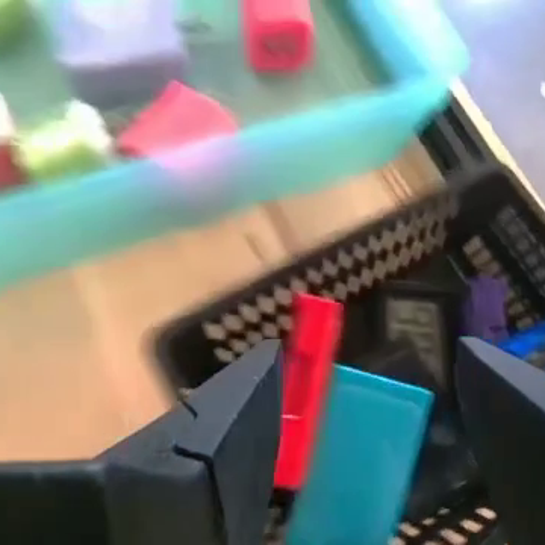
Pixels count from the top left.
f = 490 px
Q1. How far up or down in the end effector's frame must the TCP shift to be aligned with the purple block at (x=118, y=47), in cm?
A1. 7 centimetres up.

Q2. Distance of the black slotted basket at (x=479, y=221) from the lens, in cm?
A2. 21 centimetres.

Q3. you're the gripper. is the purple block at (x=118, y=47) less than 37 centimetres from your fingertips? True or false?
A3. True.

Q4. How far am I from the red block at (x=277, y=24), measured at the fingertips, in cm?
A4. 20 centimetres.

